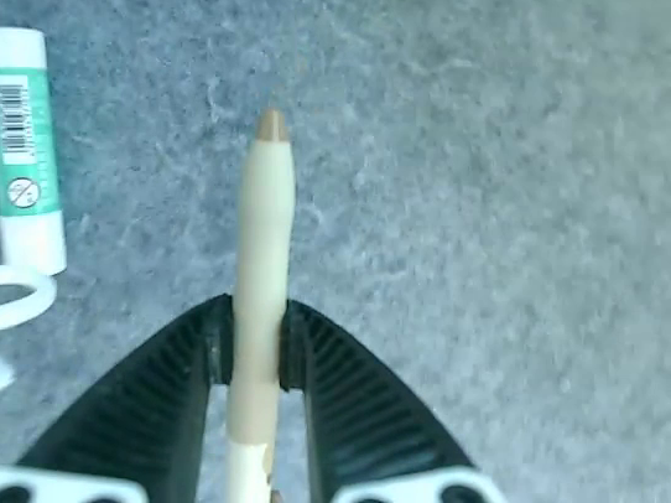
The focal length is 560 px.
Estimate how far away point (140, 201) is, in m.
0.20
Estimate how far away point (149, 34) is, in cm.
19.4
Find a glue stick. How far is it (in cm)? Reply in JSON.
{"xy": [21, 145], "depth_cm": 18.3}
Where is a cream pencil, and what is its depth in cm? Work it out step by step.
Pixel: (264, 219)
Opposite edges: (234, 304), (285, 308)
Span in the image = √((285 − 234)² + (308 − 304)²) = 51 px
Physical span ≈ 1.1 cm
Distance = focal length × physical span ÷ span in the image = 560 × 1.1 ÷ 51 = 12.1 cm
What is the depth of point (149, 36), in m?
0.19
